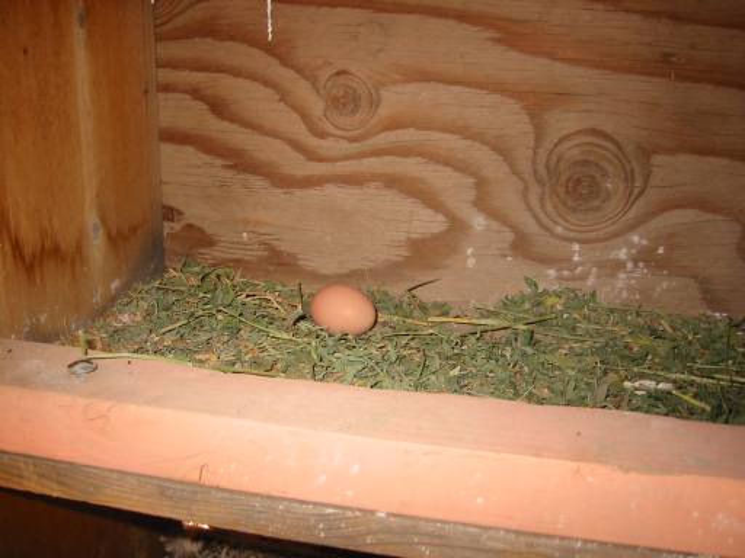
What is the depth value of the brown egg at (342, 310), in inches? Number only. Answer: 28.5
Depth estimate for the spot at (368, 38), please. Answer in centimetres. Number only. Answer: 73.8
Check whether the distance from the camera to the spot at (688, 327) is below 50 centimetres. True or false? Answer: False
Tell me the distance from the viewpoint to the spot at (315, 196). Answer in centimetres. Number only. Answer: 79.1
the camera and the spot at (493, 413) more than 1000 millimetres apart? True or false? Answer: False
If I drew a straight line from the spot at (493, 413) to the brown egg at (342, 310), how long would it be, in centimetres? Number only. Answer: 21.8
